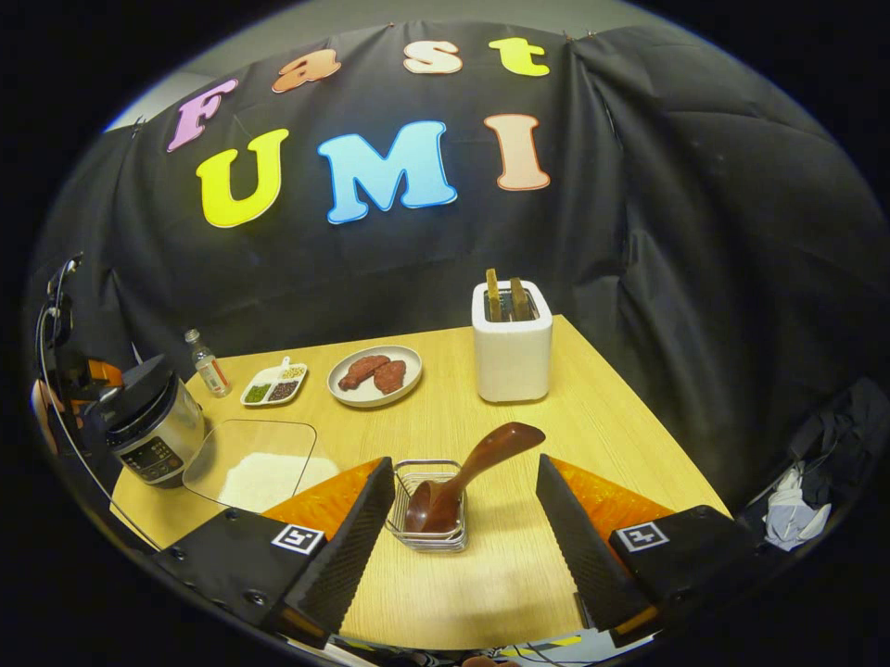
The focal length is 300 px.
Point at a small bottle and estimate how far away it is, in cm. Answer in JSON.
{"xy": [209, 360], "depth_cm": 52.1}
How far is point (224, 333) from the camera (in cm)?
75.7
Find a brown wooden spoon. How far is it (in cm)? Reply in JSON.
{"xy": [472, 468], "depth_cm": 22.2}
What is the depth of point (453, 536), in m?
0.23
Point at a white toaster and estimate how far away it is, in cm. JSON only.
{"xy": [513, 347], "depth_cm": 44.1}
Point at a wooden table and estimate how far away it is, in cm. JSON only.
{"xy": [611, 434], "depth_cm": 39.4}
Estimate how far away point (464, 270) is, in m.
0.86
